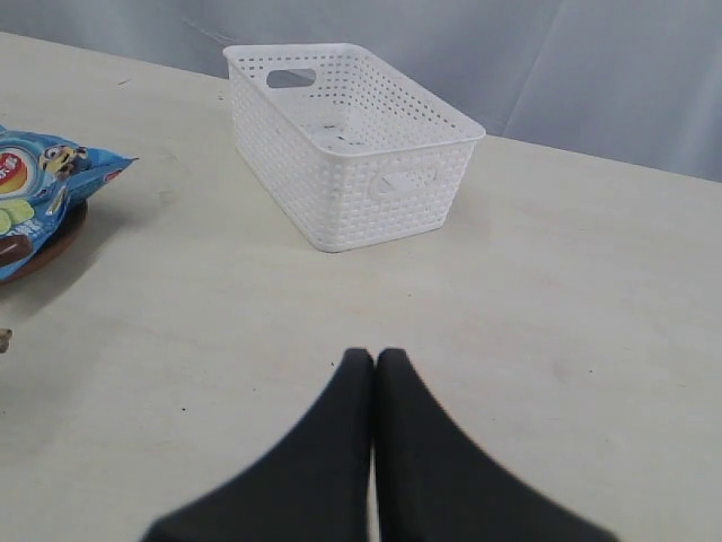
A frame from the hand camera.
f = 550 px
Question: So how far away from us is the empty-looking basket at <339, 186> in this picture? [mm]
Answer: 384

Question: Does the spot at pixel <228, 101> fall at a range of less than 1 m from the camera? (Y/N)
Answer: Y.

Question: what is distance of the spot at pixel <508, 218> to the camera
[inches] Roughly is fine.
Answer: 20

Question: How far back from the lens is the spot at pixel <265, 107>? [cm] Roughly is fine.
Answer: 44

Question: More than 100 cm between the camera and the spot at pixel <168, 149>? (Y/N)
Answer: N.

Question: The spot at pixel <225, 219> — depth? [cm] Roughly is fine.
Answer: 44

